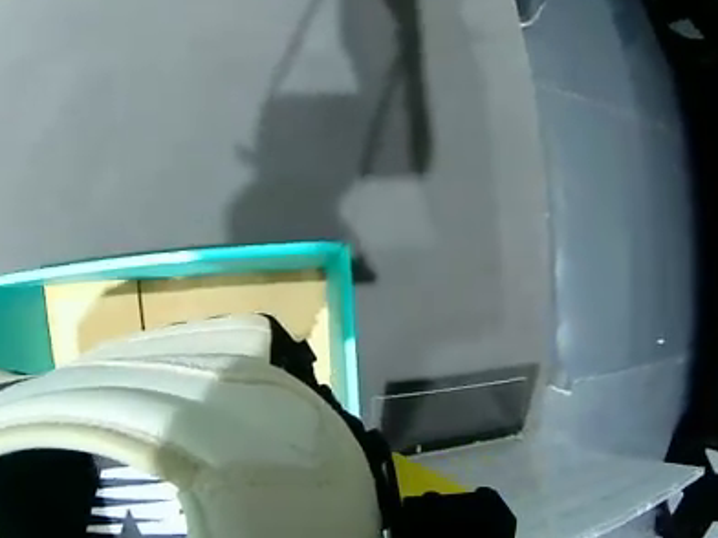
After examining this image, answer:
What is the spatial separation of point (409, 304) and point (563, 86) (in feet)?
4.61

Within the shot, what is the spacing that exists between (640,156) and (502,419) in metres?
1.59

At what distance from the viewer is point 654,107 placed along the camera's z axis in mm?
1394

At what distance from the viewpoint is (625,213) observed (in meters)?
1.36

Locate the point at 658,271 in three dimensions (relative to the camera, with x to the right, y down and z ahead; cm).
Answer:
(137.9, -3.1, 140.7)

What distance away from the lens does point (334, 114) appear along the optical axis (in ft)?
1.38

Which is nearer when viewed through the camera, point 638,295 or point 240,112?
point 240,112

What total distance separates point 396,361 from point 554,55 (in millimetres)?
1530

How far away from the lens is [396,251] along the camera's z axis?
43.6 cm

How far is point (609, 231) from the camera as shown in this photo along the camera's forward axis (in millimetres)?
1346

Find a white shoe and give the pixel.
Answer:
(156, 480)

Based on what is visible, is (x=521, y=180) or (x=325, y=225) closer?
(x=325, y=225)

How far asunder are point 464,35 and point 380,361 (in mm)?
441

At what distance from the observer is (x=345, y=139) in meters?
0.42

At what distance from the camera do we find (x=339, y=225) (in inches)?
16.74

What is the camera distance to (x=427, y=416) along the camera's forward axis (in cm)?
44.6

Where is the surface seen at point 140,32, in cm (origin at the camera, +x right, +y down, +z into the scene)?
(-28.6, -32.0, 37.8)
